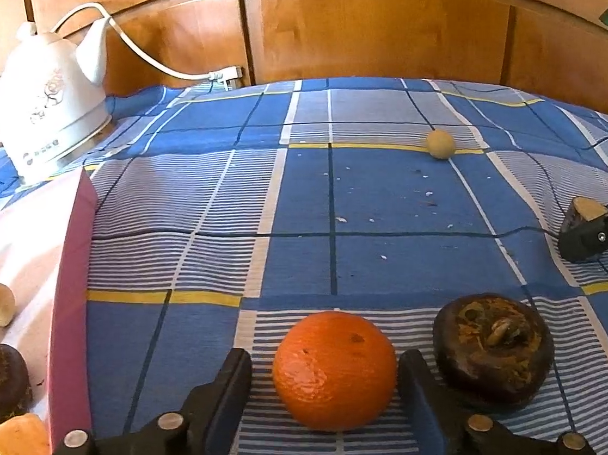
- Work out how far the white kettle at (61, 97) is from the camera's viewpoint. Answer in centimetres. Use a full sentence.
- Relative to the camera, the white kettle at (61, 97) sits at a depth of 24.0 centimetres.
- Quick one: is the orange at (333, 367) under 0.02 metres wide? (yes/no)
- no
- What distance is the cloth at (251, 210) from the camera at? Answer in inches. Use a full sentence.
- The range from the camera to the cloth at (251, 210) is 7.7 inches.
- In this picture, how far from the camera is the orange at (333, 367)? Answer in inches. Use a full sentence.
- The z-distance from the camera to the orange at (333, 367) is 3.5 inches.
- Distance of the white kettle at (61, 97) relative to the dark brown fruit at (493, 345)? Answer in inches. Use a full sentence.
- The 3D distance between the dark brown fruit at (493, 345) and the white kettle at (61, 97) comes to 16.7 inches.
